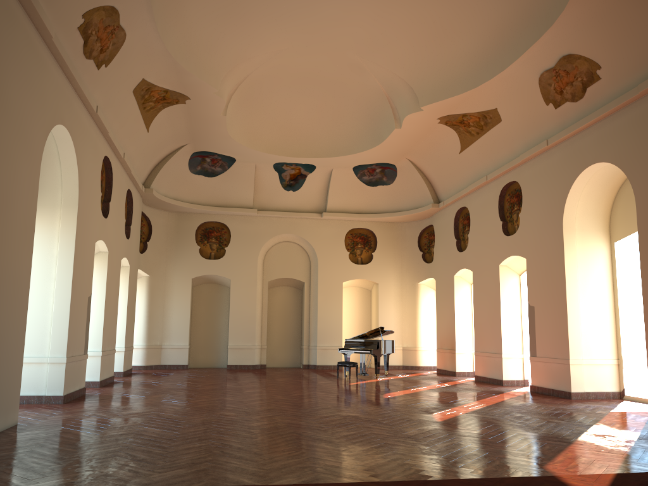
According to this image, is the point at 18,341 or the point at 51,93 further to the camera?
the point at 51,93

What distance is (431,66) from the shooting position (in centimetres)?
1333

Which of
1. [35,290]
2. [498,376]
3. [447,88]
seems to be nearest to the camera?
[35,290]

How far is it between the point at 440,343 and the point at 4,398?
13.7 metres

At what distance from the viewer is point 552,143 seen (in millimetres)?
12020

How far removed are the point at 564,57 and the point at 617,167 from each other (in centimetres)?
240

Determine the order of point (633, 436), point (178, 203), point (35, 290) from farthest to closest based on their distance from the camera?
point (178, 203), point (35, 290), point (633, 436)

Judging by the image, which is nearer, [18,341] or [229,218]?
[18,341]

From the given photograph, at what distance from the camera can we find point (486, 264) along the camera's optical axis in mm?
15170

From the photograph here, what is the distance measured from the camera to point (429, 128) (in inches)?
601

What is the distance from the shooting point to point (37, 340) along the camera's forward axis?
9.74 metres

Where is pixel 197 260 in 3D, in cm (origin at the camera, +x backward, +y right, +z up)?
(-1926, -435, -40)

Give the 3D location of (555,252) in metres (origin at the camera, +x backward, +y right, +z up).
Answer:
(-11.96, 4.94, -0.08)

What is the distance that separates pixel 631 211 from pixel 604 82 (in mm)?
2738

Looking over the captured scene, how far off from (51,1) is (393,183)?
13.2 m

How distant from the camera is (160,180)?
17.4 m

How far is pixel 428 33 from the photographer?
41.7 ft

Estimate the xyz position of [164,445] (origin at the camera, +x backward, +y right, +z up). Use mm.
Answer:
(-6277, -1787, -2199)

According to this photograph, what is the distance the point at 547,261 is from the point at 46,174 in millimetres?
10222

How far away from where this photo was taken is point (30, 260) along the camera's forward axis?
25.6 feet

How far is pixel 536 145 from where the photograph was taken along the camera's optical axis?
41.2 feet

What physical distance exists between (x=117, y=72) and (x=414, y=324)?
42.8ft

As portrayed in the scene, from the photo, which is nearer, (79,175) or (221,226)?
(79,175)
